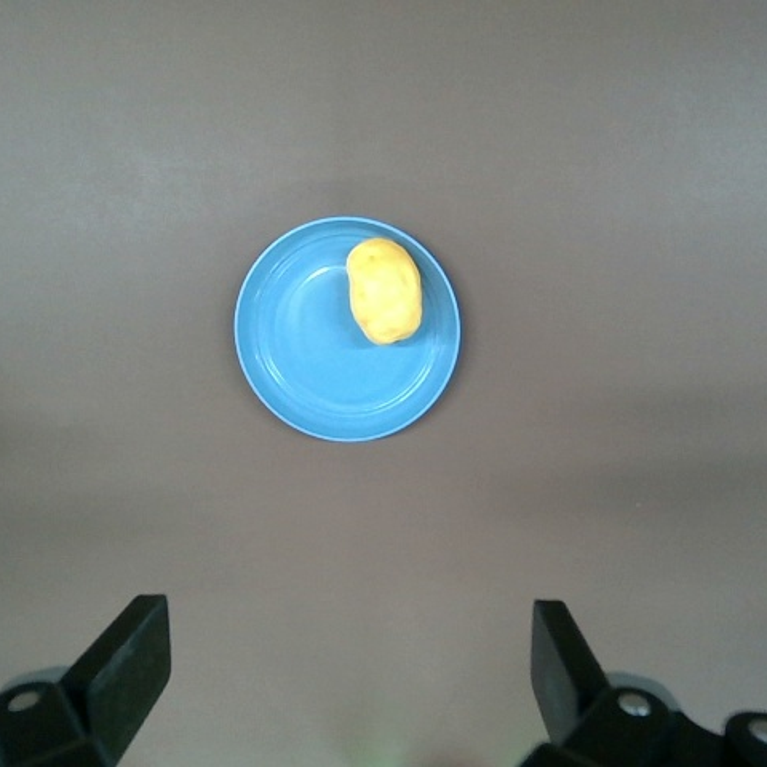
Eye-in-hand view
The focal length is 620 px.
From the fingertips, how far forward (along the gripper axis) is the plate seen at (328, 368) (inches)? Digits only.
16.3
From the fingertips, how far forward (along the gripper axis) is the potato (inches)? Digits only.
14.1
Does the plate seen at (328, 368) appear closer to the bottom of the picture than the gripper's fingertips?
no
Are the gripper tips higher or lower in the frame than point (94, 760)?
higher
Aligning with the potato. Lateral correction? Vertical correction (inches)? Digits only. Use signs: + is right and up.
0.2, 3.8
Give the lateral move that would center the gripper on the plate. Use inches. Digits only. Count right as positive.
-1.9
